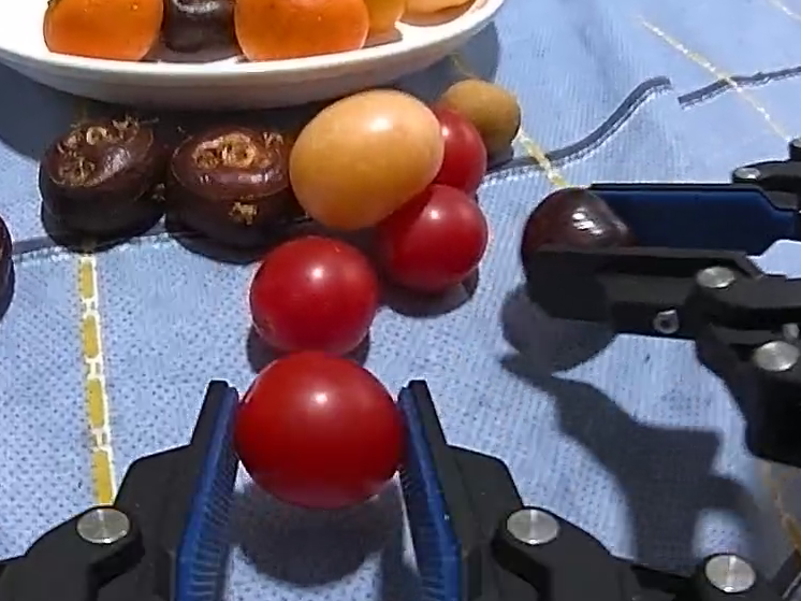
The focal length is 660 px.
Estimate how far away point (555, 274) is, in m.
0.14
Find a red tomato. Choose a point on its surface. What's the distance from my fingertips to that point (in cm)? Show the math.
Where the fingertips would meet: at (314, 412), depth ≈ 13.1 cm
Red tomato: at (320, 430), depth ≈ 10.5 cm
Forward = object depth - fingertip depth = 10.5 - 13.1 = -2.6 cm
Right of the fingertips ≈ 0.1 cm
Down from the fingertips ≈ -0.4 cm
Straight-line distance = √(forward² + right² + down²) = √((-2.6)² + 0.1² + (-0.4)²) = 2.6 cm
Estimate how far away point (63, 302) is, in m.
0.17
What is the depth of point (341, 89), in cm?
21.6
